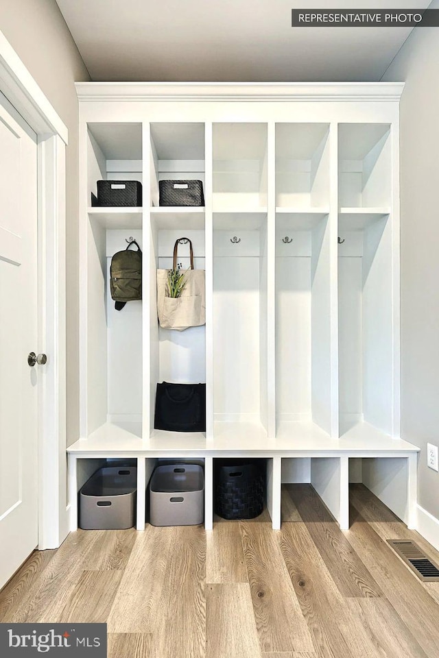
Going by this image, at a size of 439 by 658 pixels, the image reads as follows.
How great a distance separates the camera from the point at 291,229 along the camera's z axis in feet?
9.80

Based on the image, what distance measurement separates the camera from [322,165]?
2.71 meters

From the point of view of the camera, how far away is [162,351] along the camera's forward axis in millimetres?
3059

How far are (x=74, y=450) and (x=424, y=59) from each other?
108 inches

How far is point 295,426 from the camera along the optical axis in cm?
281

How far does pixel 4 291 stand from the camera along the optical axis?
1791 millimetres

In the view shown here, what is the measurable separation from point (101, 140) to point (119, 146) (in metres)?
0.13

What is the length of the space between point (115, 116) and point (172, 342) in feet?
4.77

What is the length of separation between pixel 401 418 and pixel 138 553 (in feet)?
5.33

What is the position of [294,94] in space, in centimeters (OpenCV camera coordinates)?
(44, -137, 254)

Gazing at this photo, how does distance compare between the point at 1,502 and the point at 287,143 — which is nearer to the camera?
the point at 1,502

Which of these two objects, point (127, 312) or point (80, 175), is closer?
point (80, 175)

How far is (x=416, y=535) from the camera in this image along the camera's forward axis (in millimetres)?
2281

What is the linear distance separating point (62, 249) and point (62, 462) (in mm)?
1079

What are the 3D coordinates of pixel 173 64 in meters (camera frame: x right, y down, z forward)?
(-0.28, -1.64, 2.70)

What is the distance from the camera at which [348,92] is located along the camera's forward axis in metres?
2.55

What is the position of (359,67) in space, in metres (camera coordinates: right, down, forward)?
(0.88, -1.64, 2.74)

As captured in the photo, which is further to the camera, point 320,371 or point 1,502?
point 320,371

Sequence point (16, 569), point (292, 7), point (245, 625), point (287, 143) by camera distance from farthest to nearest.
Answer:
1. point (287, 143)
2. point (292, 7)
3. point (16, 569)
4. point (245, 625)

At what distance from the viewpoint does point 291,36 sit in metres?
2.43

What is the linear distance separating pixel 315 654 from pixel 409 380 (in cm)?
150

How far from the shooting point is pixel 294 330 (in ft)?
10.0

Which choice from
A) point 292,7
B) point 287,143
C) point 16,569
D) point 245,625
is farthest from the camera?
point 287,143
